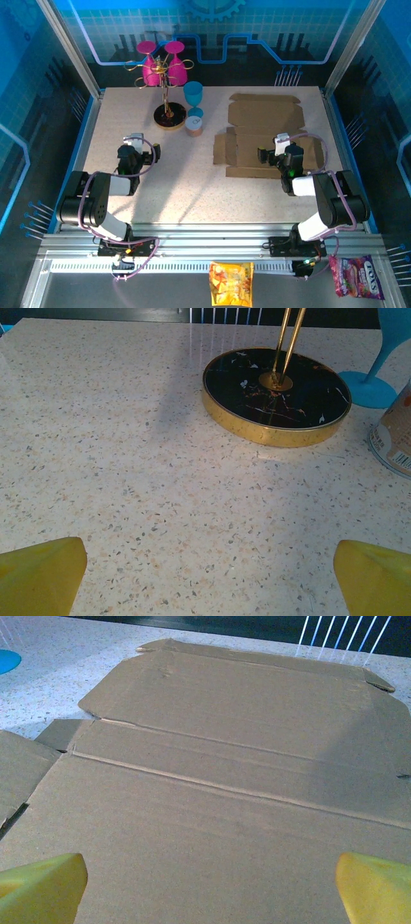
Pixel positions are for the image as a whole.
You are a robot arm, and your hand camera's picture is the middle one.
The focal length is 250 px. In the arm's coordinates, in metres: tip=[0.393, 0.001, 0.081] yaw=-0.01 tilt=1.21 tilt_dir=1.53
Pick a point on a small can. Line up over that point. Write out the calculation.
Small can: pixel (392, 436)
Where the gripper would land: (201, 600)
Error right in the image ≈ 0.157 m
Error up in the image ≈ 0.121 m
Image right, in the arm's axes = (cos(yaw), sin(yaw)) = (cos(-0.01), sin(-0.01)) = (1.000, -0.010)
Image up, in the arm's axes = (-sin(yaw), cos(yaw)) = (0.010, 1.000)
Move = error right × image right + error up × image up = 0.157 × (1.000, -0.010) + 0.121 × (0.010, 1.000) = (0.158, 0.119) m
New position = tip + move = (0.393, 0.001) + (0.158, 0.119) = (0.551, 0.120) m
Length of the move = √(0.158² + 0.119²) = 0.198 m
Already lined up (within 0.02 m)? 0.198 ≥ 0.02, so no
